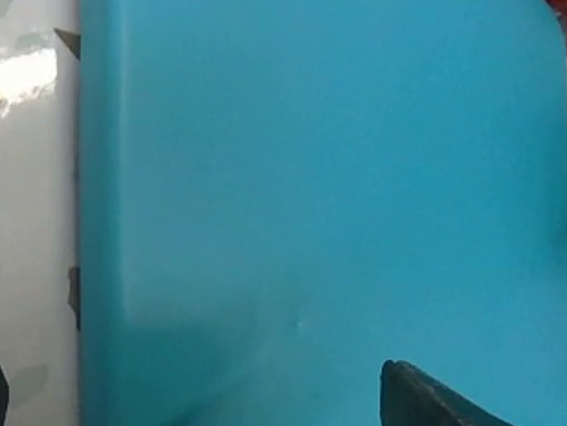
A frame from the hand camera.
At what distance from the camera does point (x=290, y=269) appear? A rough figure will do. It's roughly 18 cm from the lens.
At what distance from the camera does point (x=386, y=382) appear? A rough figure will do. It's roughly 14 cm from the lens.
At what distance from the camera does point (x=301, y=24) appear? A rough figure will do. It's roughly 18 cm from the lens.
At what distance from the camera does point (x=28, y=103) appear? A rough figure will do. It's roughly 15 cm from the lens.
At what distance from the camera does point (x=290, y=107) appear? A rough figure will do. It's roughly 18 cm from the lens.
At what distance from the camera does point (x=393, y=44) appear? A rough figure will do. It's roughly 21 cm from the lens.
